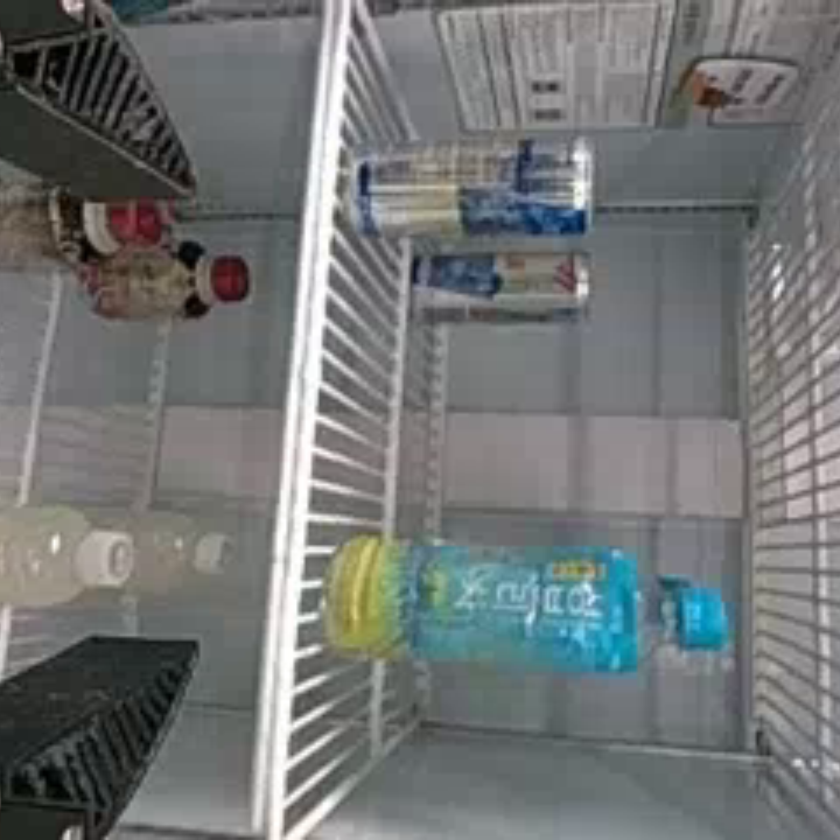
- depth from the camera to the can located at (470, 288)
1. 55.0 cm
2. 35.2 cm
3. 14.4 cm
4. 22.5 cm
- 1
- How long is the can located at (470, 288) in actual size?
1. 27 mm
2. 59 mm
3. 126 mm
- 3
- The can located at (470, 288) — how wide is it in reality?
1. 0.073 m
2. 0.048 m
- 2
